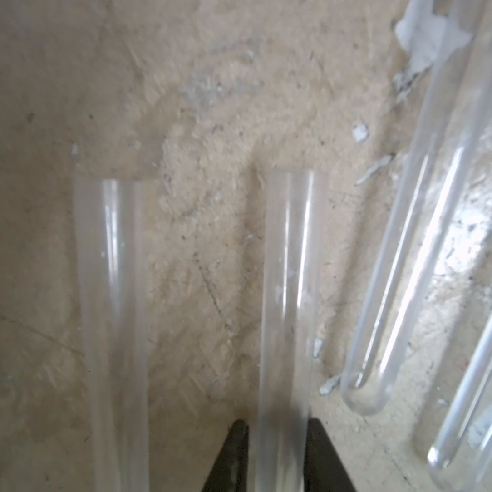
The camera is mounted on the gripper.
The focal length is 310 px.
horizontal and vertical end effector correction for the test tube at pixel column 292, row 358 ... 0.4 cm right and 2.4 cm up
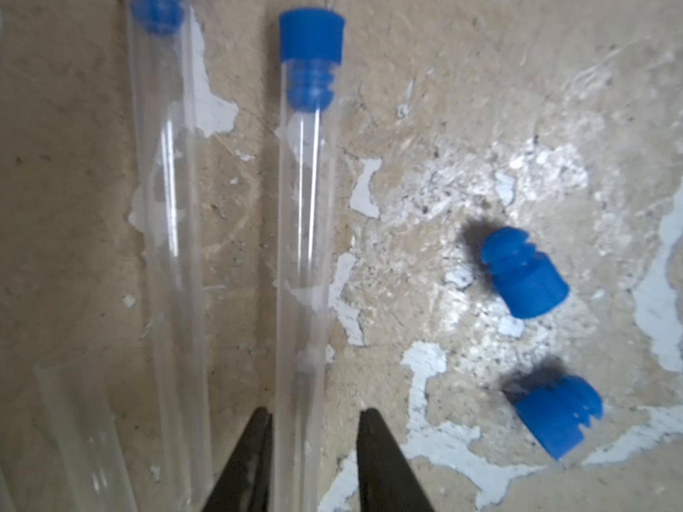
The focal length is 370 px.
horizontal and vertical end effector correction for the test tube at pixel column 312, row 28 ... 0.1 cm left and 8.7 cm up
